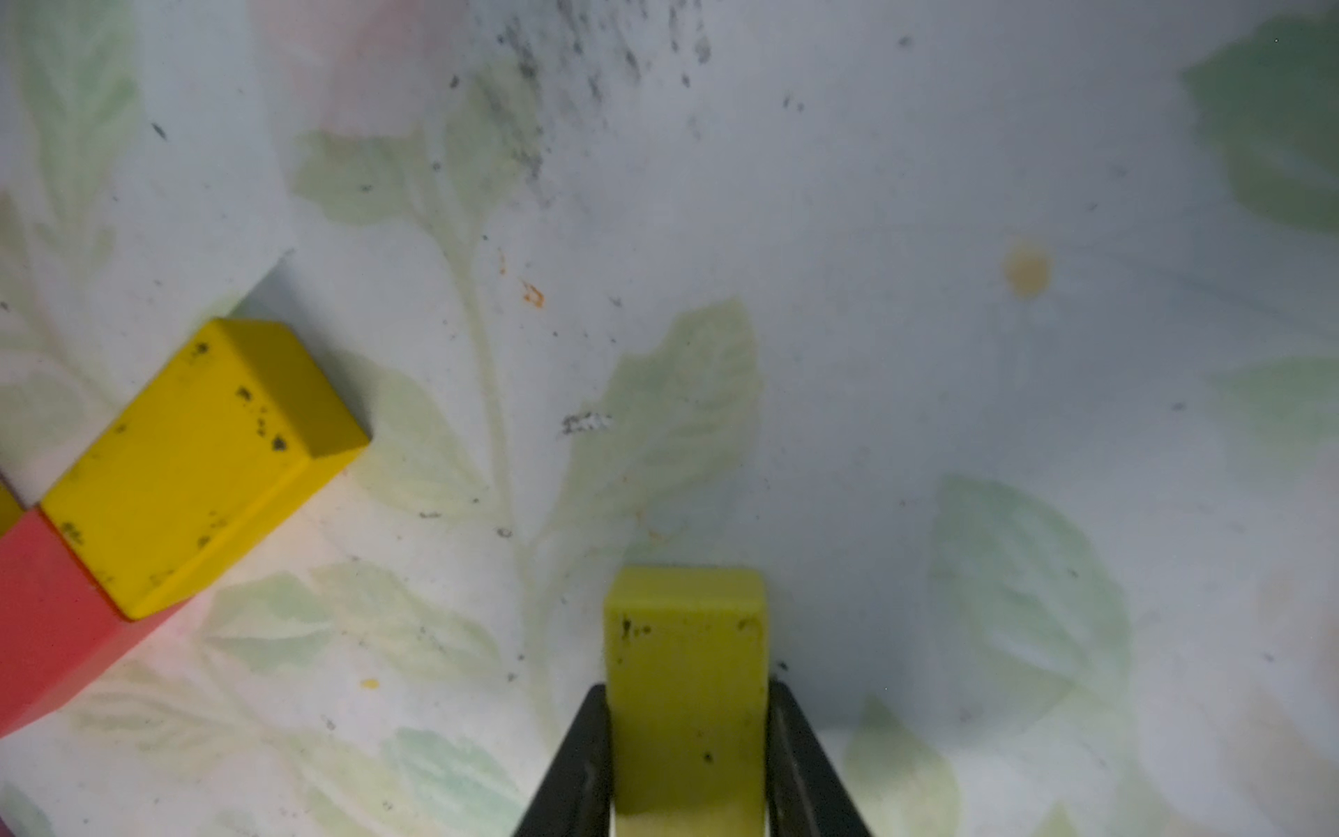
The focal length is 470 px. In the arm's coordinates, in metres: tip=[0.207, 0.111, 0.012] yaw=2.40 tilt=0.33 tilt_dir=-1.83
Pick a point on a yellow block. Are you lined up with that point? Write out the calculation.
Yellow block: at (683, 629)
Going straight down, the gripper lands at: (674, 697)
Error right in the image ≈ 0.003 m
Error up in the image ≈ 0.022 m
Image right, in the arm's axes = (cos(yaw), sin(yaw)) = (cos(2.40), sin(2.40)) = (-0.737, 0.675)
Image up, in the arm's axes = (-sin(yaw), cos(yaw)) = (-0.675, -0.737)
Move = error right × image right + error up × image up = 0.003 × (-0.737, 0.675) + 0.022 × (-0.675, -0.737) = (-0.017, -0.014) m
New position = tip + move = (0.207, 0.111) + (-0.017, -0.014) = (0.190, 0.097) m
Distance to move = √((-0.017)² + (-0.014)²) = 0.022 m
Lined up (within 0.02 m)? 0.022 ≥ 0.02, so no
